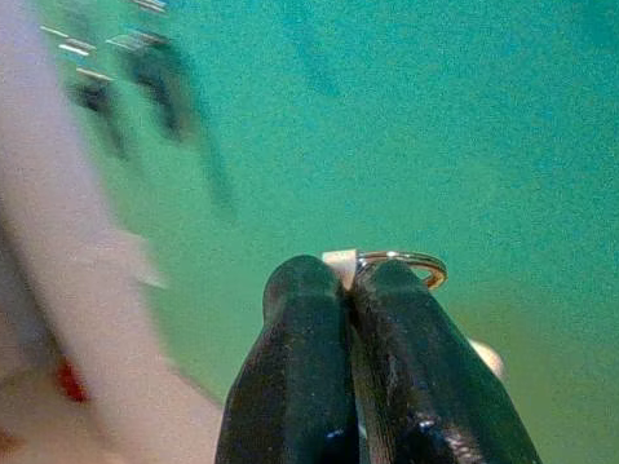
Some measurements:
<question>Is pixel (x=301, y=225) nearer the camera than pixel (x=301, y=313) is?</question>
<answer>No</answer>
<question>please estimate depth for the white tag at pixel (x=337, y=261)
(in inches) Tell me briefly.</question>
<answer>I'd estimate 3.8 in.</answer>
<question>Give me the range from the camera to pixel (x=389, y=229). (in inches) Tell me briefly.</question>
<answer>Looks like 7.0 in.</answer>
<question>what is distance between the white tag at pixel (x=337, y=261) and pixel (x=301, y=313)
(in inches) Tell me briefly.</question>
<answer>About 1.0 in, straight-line.</answer>
